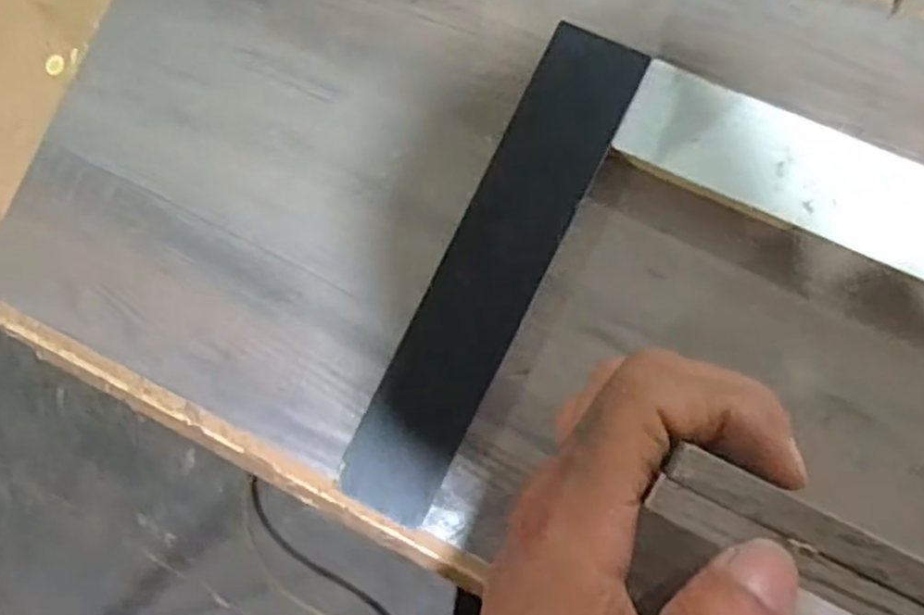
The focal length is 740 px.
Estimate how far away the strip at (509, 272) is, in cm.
40.5
